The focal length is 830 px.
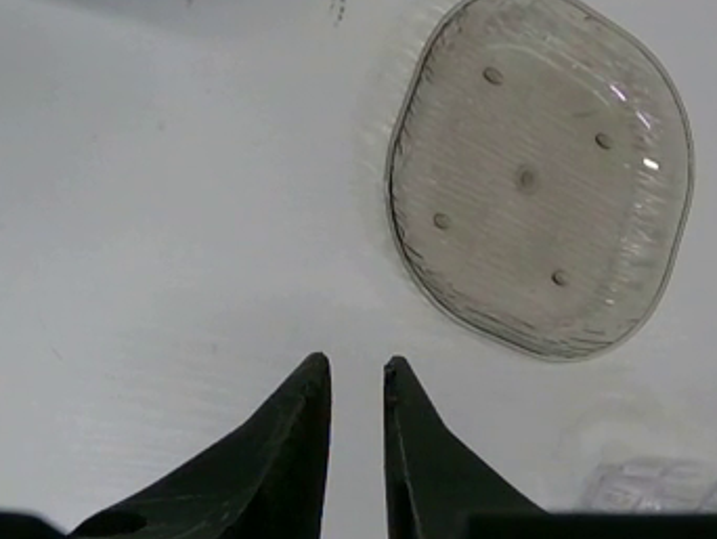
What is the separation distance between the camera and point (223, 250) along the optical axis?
29.3 cm

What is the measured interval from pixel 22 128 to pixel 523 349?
20.8 cm

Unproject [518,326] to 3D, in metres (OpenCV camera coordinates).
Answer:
(0.067, 0.024, 0.342)

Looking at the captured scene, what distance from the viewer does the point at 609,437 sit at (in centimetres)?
36.1

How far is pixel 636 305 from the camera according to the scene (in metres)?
0.367

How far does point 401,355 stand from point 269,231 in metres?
0.071

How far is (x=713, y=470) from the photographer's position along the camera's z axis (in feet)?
1.268

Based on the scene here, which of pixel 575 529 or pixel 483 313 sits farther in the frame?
pixel 483 313

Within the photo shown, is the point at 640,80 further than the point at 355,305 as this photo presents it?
Yes

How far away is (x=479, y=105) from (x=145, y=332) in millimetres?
159

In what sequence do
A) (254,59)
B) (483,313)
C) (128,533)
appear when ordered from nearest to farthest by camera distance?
(128,533) < (254,59) < (483,313)

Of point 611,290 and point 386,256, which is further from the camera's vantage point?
point 611,290

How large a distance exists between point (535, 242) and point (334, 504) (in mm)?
135

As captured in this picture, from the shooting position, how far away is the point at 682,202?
378mm

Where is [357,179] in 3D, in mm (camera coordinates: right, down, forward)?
(0, -34, 314)

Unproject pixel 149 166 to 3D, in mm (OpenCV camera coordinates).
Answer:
(-71, -35, 283)

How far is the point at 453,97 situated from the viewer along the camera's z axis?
33.1 cm

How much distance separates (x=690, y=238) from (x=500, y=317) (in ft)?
0.370

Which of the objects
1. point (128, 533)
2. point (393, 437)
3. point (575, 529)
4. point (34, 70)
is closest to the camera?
point (575, 529)

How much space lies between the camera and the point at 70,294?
0.896ft

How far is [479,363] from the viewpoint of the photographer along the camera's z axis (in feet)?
1.098

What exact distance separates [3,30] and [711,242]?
31.4cm

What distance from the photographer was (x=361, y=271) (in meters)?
0.314
